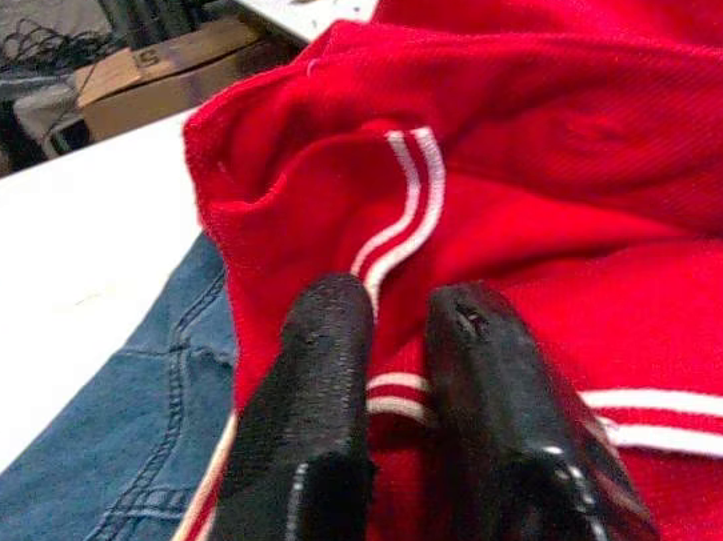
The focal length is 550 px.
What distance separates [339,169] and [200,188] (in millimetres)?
29

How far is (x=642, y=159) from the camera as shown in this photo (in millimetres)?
101

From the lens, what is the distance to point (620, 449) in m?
0.077

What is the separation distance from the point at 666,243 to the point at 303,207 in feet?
0.235

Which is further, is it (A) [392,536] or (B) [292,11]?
(B) [292,11]

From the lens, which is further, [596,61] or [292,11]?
[292,11]

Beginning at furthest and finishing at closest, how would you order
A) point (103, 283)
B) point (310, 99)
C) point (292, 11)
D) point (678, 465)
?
1. point (292, 11)
2. point (103, 283)
3. point (310, 99)
4. point (678, 465)

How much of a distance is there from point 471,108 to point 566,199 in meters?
0.027

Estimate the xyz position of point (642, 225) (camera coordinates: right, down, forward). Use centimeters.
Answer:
(5.5, -0.9, 10.7)

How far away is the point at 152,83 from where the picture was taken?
45.36 inches

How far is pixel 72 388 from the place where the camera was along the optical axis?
0.862ft

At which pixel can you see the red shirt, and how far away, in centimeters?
(564, 149), 10.6 centimeters

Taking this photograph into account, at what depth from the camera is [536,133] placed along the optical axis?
107mm

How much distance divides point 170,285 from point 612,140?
0.673 ft

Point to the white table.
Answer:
(43, 285)

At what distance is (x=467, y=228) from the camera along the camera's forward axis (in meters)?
0.113

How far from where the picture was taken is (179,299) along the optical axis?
0.802 feet

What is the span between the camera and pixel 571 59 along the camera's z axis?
0.097 meters

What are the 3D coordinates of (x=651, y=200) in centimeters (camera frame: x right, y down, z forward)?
(5.6, -1.4, 10.5)
